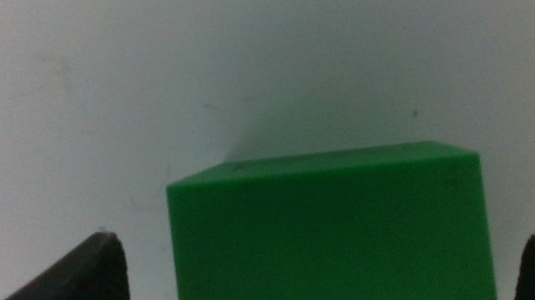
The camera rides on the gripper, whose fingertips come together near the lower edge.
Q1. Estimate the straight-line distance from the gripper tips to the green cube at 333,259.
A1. Around 15 mm

